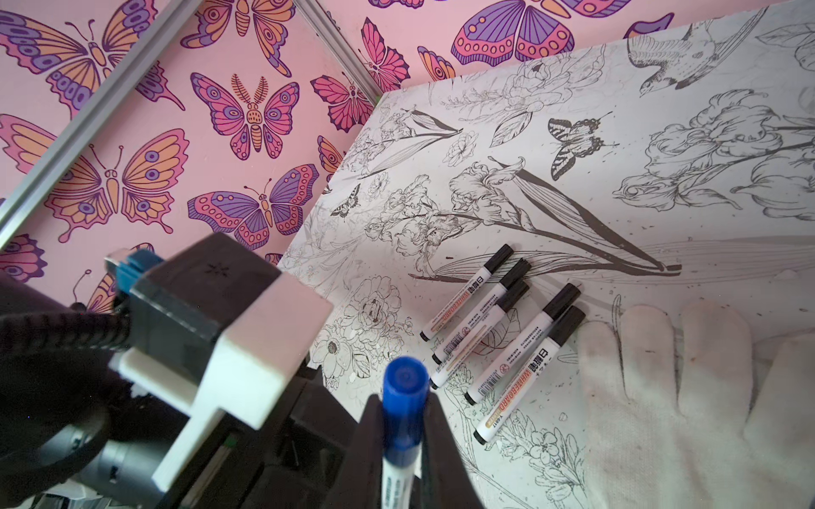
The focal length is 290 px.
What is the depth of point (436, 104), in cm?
55.9
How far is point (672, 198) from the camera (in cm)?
25.0
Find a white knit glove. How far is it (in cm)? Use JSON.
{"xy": [680, 449], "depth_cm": 18.2}
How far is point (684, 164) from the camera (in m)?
0.256
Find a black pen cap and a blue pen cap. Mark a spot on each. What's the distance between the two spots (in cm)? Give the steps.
Black pen cap: at (573, 317), depth ≈ 24.7 cm
Blue pen cap: at (406, 373), depth ≈ 8.2 cm
Difference across the image ≈ 14.9 cm
Depth difference = 24.7 - 8.2 = 16.5 cm
Distance = √(difference across the image² + depth difference²) = √(14.9² + 16.5²) = 22.2 cm
